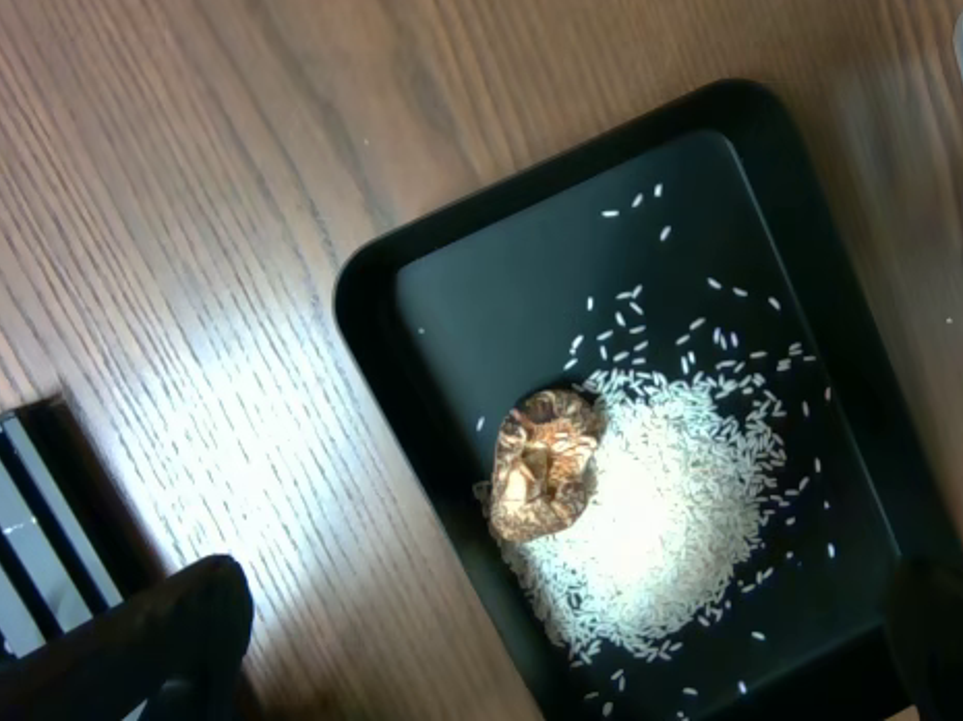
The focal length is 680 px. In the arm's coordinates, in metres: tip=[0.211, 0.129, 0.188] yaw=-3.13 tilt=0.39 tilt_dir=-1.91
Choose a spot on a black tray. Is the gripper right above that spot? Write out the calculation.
Black tray: at (464, 289)
Where the gripper would land: (502, 385)
Gap right in the image ≈ -0.016 m
Gap up in the image ≈ 0.040 m
Image right, in the arm's axes = (cos(yaw), sin(yaw)) = (cos(-3.13), sin(-3.13)) = (-1.000, -0.012)
Image up, in the arm's axes = (-sin(yaw), cos(yaw)) = (0.012, -1.000)
Move = gap right × image right + gap up × image up = -0.016 × (-1.000, -0.012) + 0.040 × (0.012, -1.000) = (0.016, -0.040) m
Target = tip + move = (0.211, 0.129) + (0.016, -0.040) = (0.227, 0.089) m
Distance to move = √(0.016² + (-0.040)²) = 0.043 m
Lined up (within 0.02 m)? 0.043 ≥ 0.02, so no
